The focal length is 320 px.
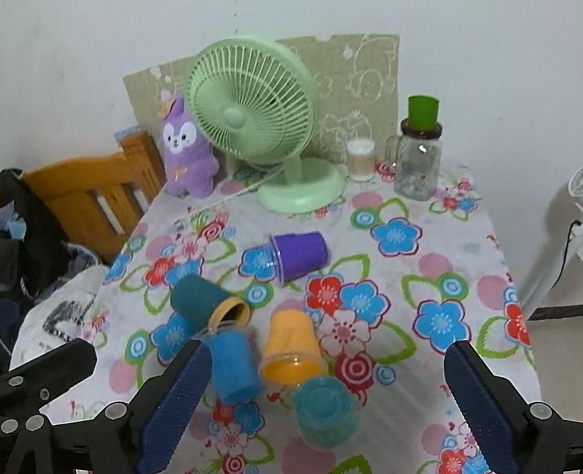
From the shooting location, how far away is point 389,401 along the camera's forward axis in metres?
0.316

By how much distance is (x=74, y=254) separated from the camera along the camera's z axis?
0.971 m

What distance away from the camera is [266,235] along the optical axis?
21.78 inches

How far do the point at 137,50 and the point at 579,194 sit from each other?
99.2 centimetres

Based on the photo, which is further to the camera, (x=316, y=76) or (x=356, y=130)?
(x=356, y=130)

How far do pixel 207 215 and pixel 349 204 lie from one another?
28.1cm

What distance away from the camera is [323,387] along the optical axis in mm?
270

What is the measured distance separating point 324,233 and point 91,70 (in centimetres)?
69.0

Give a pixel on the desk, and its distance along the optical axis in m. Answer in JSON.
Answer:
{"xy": [459, 266], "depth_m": 0.434}

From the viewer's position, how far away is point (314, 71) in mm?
565

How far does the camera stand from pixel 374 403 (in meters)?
0.317

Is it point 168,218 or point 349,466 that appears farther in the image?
point 168,218

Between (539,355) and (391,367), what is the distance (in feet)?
3.504

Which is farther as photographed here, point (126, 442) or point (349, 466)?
point (349, 466)

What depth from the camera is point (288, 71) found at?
37.4 cm

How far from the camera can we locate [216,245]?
557 millimetres

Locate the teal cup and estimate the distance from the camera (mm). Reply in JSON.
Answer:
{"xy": [327, 410], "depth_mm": 254}

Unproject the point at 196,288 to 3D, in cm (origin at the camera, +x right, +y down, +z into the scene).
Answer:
(-13.1, 6.9, 42.1)

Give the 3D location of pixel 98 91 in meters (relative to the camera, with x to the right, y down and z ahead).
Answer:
(-0.492, -0.366, 0.634)
